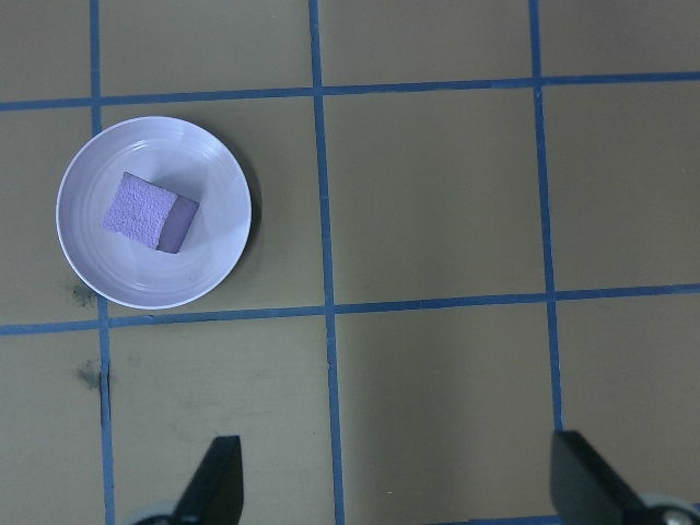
Query: What's the z-distance of pixel (259, 333) from the camera?
(A) 54 centimeters
(B) 25 centimeters
Result: (A) 54 centimeters
Query: Distance of pixel (557, 97) from the lens?
(A) 55 centimeters
(B) 15 centimeters
(C) 29 centimeters
Result: (A) 55 centimeters
Query: depth from camera for pixel (422, 501)
(A) 53 centimeters
(B) 30 centimeters
Result: (A) 53 centimeters
Query: Camera-to-pixel (611, 70) range?
(A) 237 centimeters
(B) 56 centimeters
(C) 115 centimeters
(D) 488 centimeters
Result: (B) 56 centimeters
Query: Estimate the distance that separates pixel (62, 267) and pixel (160, 72).
(A) 23 centimeters
(B) 51 centimeters
(C) 11 centimeters
(D) 5 centimeters
Result: (A) 23 centimeters
Query: From where this photo was taken, how far away is pixel (347, 73)?
(A) 55 centimeters
(B) 37 centimeters
Result: (A) 55 centimeters
